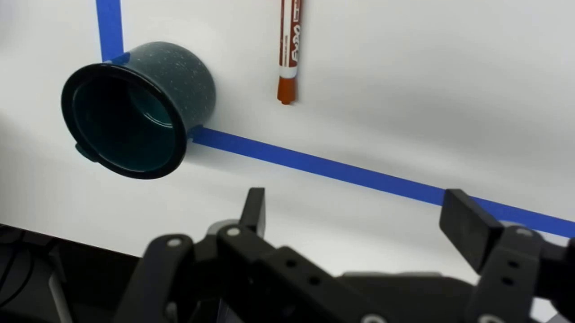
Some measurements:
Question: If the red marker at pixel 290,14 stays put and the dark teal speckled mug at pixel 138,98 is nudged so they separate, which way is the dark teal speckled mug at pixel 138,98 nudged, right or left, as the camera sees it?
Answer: left

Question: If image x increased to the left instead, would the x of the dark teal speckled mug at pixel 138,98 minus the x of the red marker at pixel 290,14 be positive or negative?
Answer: positive

